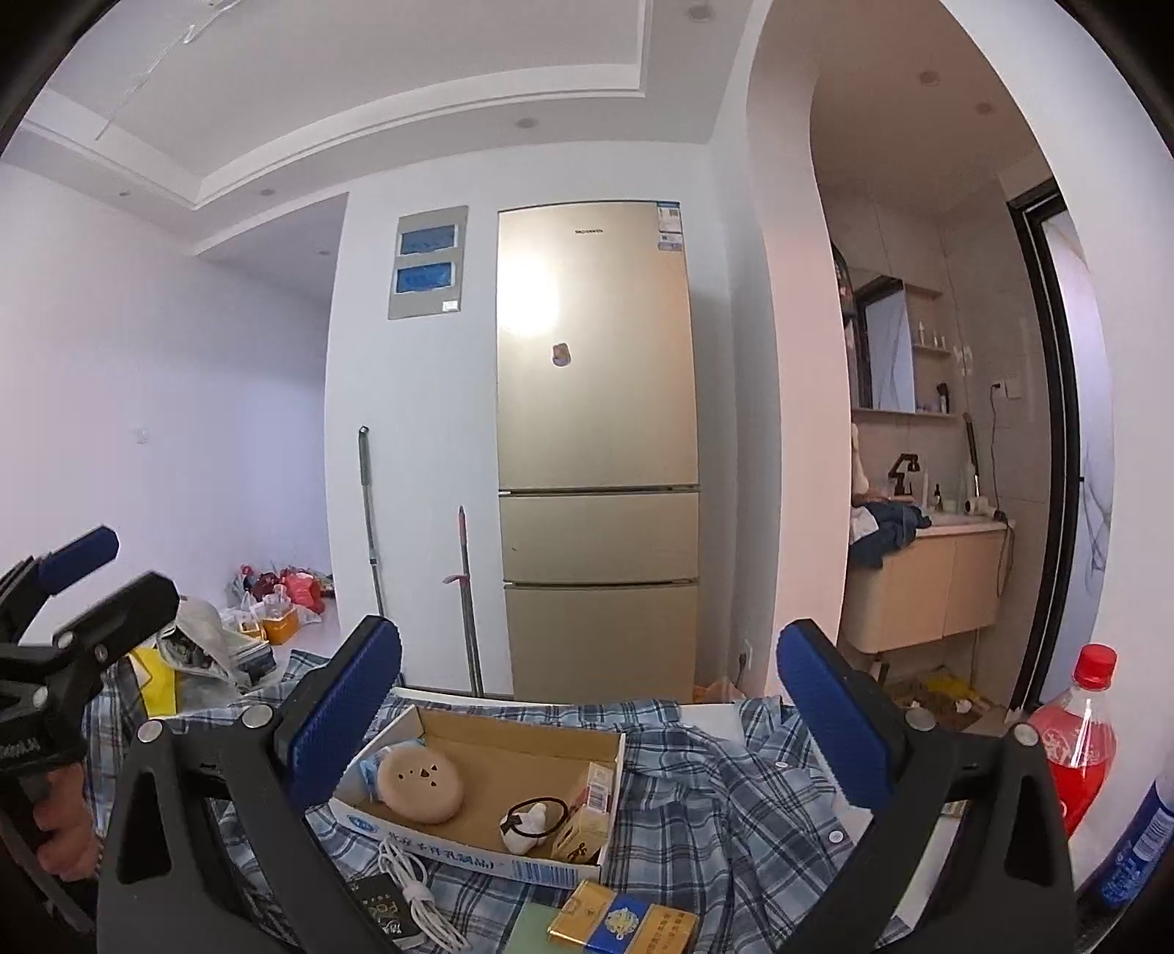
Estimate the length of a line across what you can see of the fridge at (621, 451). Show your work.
Physical size ≈ 51.5 cm
Edges: (498, 455), (696, 450)
Apparent size = √((696 - 498)² + (455 - 450)²) = 198 px
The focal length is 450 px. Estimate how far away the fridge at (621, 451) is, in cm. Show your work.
Distance from the camera = focal length × physical size / apparent size = 450 × 51.5 / 198 = 117.0 cm
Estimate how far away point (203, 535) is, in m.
2.102
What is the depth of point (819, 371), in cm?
116.8
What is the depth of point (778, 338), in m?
1.171
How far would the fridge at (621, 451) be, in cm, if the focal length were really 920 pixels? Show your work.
Distance from the camera = focal length × physical size / apparent size = 920 × 51.5 / 198 = 239.3 cm
